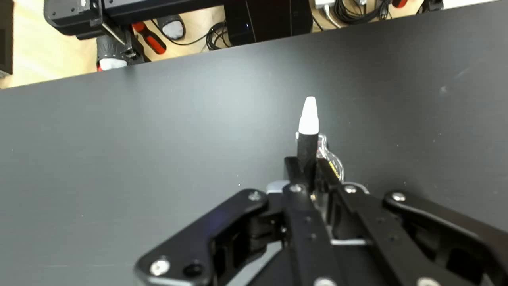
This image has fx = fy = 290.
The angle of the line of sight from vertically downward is 16 deg.
